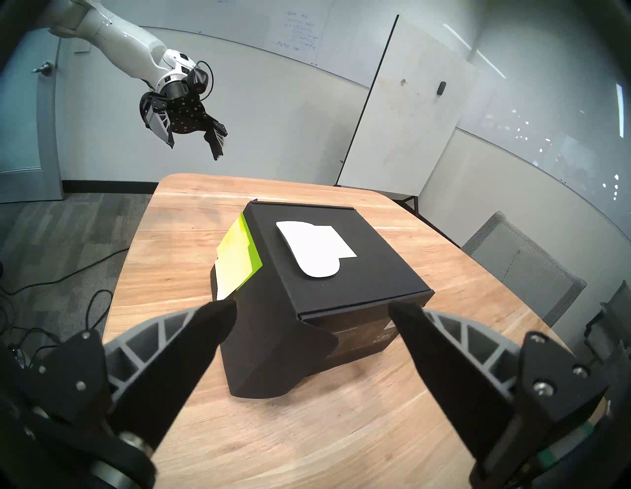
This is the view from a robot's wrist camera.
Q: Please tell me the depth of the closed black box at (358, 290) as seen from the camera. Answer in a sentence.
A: The depth is 27.4 cm.
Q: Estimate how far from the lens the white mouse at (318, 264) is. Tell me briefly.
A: 27.6 cm or so.
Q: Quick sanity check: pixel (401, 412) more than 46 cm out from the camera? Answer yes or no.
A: no
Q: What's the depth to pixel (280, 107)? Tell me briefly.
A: 186.3 cm.
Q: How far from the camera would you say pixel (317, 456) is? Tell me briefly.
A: 24.5 cm, roughly.
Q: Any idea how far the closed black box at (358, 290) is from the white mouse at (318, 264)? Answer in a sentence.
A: My estimate is 5.6 cm.
